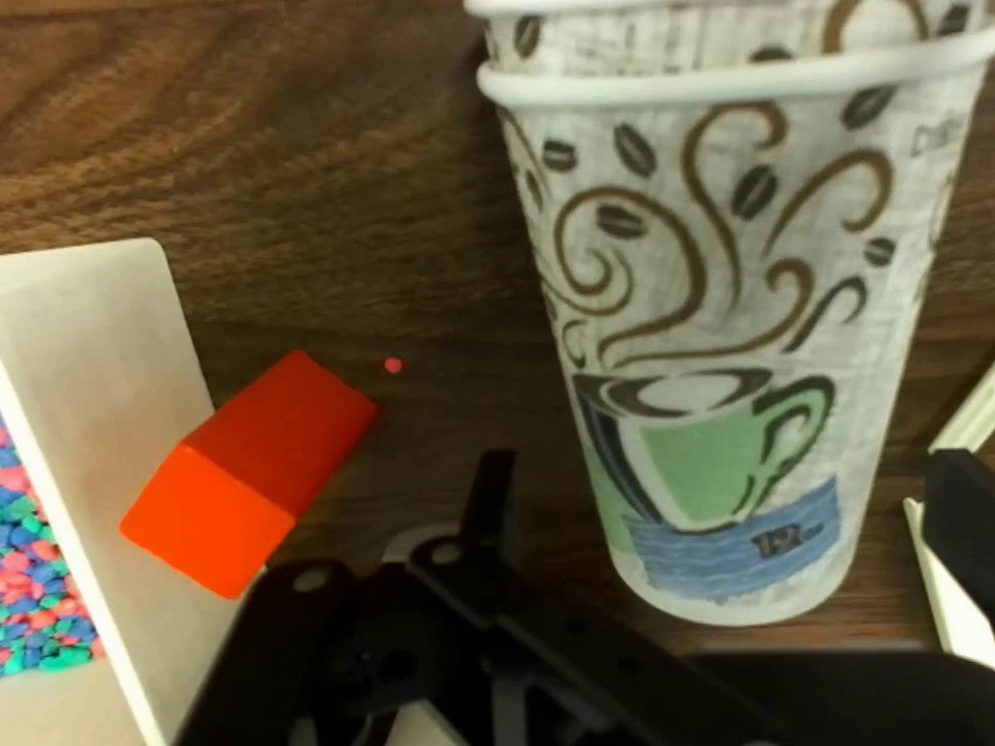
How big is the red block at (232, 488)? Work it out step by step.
Real span ~ 6.2 cm
Endpoints: (172, 567), (324, 369)
Span in the image = sqrt((324 - 172)**2 + (567 - 369)**2) = 250 px
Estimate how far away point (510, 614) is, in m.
0.094
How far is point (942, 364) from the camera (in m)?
0.197
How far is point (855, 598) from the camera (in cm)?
22.6
